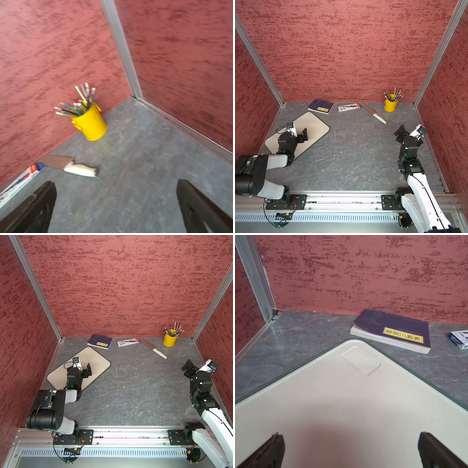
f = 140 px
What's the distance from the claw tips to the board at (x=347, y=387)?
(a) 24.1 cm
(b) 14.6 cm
b
